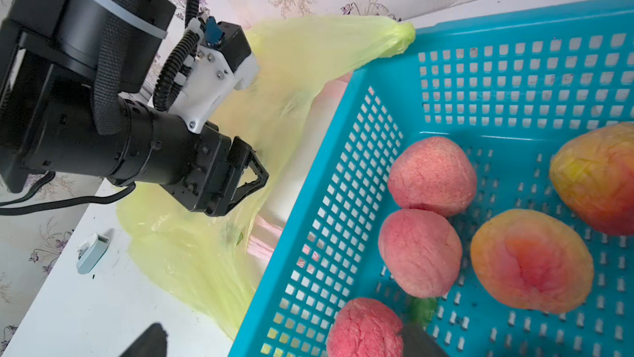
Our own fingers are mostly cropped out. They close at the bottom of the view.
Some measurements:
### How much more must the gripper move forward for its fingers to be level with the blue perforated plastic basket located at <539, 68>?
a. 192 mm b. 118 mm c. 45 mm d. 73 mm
a. 192 mm

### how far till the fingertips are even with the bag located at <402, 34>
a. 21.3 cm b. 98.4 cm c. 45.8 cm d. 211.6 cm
a. 21.3 cm

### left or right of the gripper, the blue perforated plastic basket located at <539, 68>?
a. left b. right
b. right

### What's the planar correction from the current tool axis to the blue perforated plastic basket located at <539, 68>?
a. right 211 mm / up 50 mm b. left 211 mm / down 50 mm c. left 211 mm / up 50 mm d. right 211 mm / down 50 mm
a. right 211 mm / up 50 mm

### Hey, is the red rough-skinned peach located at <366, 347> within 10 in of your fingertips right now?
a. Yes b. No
a. Yes

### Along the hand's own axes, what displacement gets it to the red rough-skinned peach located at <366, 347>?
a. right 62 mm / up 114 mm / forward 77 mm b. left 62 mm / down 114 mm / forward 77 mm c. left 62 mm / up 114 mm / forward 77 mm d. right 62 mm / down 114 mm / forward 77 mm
d. right 62 mm / down 114 mm / forward 77 mm

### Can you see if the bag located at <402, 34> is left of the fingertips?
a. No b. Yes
a. No

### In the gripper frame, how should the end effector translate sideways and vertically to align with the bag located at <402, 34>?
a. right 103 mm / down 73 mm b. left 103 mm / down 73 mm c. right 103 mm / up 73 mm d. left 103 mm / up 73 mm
c. right 103 mm / up 73 mm

